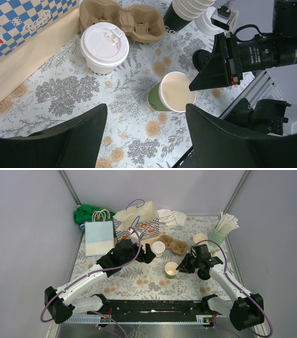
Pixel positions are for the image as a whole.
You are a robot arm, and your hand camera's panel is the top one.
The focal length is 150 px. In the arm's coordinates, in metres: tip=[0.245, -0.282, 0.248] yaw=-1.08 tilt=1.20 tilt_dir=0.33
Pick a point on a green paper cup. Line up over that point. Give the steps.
Green paper cup: at (173, 92)
Where the gripper would land: (109, 120)
Error right in the image: about 0.135 m
Error up in the image: about 0.068 m
Image right, in the arm's axes = (cos(yaw), sin(yaw)) = (cos(-1.08), sin(-1.08)) = (0.471, -0.882)
Image up, in the arm's axes = (-sin(yaw), cos(yaw)) = (0.882, 0.471)
Move = error right * image right + error up * image up = 0.135 * (0.471, -0.882) + 0.068 * (0.882, 0.471) = (0.124, -0.087) m
Goal = tip + move = (0.245, -0.282) + (0.124, -0.087) = (0.369, -0.369) m
Length of the move = sqrt(0.124^2 + (-0.087)^2) = 0.151 m
Already lined up (within 0.02 m)? 0.151 >= 0.02, so no
